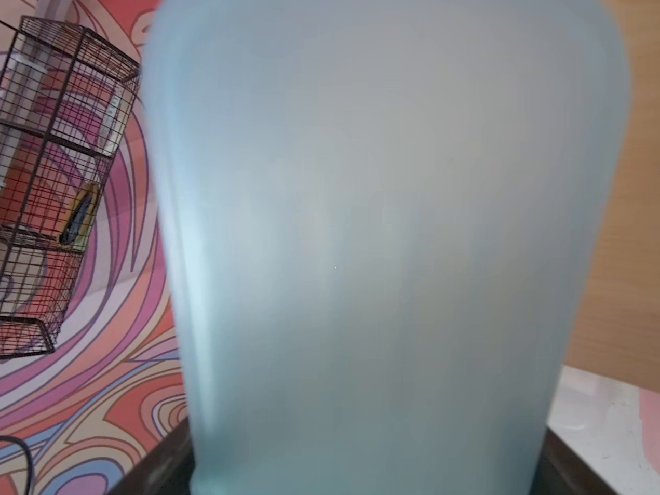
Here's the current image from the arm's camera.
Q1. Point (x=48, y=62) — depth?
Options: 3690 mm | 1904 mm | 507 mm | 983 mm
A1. 507 mm

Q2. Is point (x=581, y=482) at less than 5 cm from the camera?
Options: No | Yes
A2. No

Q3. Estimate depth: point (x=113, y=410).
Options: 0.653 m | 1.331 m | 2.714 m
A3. 0.653 m

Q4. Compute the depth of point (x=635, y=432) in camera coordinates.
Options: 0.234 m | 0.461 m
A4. 0.234 m

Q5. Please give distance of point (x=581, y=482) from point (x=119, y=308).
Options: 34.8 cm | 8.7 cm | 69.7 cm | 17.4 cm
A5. 69.7 cm

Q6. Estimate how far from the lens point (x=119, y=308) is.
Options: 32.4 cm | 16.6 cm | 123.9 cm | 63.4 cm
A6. 63.4 cm

